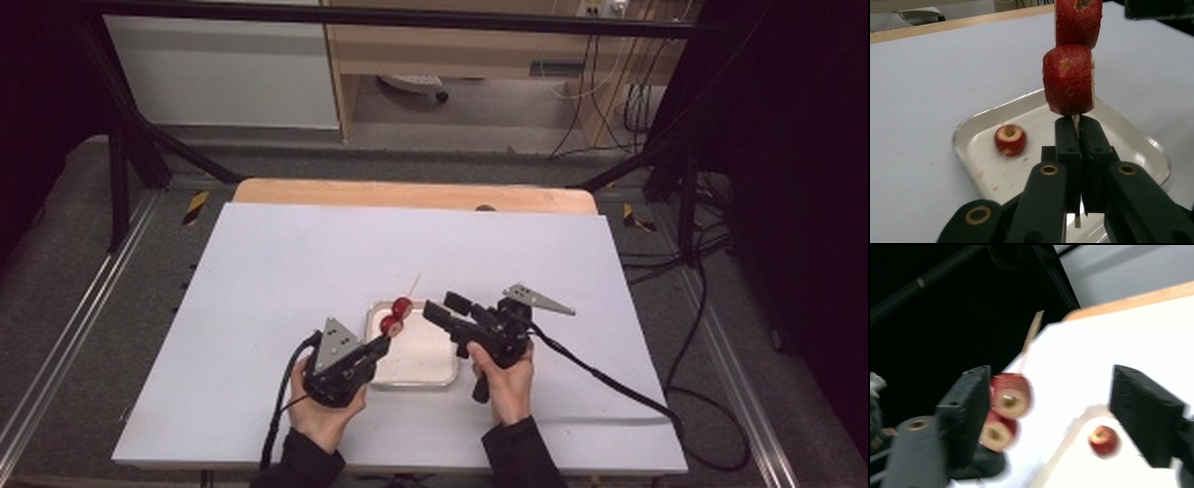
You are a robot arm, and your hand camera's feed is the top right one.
Looking through the camera, the spot at (1130, 12) is about 14.6 centimeters away.
As the crow flies, the white tabletop at (911, 85) to the shallow metal tray at (1143, 147) is 26.9 centimeters.
The actual distance between the spot at (1113, 88) and the spot at (1152, 129) is close to 7.9 centimeters.
In terms of distance to the camera, between the white tabletop at (911, 85) and the spot at (1111, 161) the larger belongs to the white tabletop at (911, 85).
Measured point to point, the spot at (1134, 95) and the spot at (881, 98) are 30.0 centimeters apart.
The distance from the camera to the spot at (1134, 95) is 27.5 centimeters.
